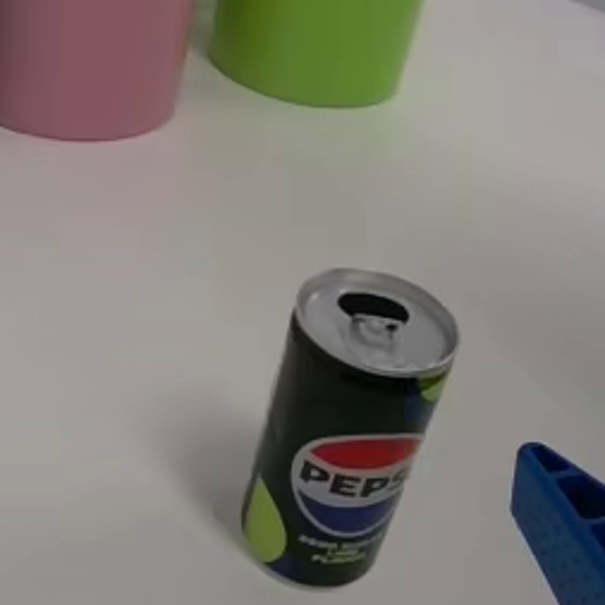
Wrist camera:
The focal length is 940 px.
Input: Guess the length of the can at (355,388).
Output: 11.2cm.
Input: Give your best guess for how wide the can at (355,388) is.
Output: 4.8cm.
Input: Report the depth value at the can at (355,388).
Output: 28.3cm.
